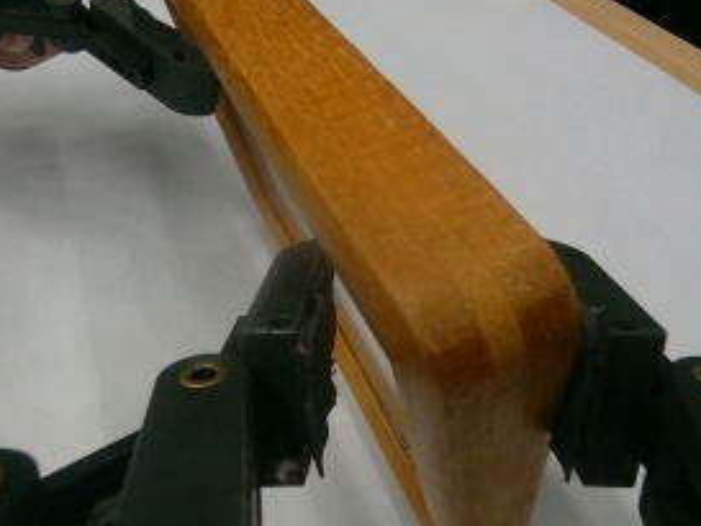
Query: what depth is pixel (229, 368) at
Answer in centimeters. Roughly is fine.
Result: approximately 7 cm
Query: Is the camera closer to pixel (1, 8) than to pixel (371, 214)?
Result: no
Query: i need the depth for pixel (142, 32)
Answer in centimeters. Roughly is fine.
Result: approximately 16 cm
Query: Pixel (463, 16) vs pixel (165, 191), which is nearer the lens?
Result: pixel (165, 191)
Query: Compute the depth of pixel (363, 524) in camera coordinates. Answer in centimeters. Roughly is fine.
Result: approximately 17 cm
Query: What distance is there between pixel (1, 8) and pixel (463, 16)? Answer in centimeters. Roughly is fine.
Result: approximately 34 cm
